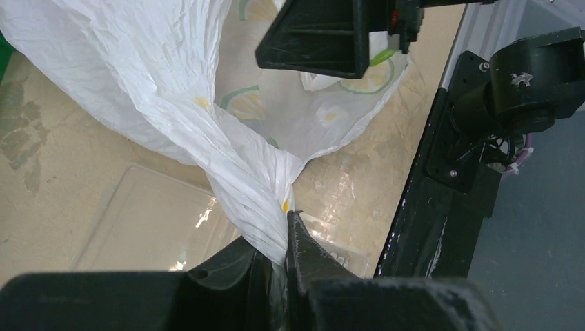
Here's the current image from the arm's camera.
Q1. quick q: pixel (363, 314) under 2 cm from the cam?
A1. No

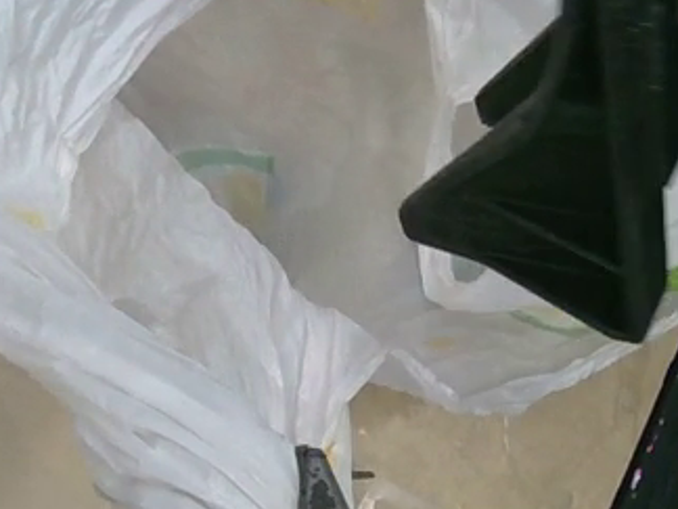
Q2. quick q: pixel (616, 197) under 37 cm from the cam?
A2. Yes

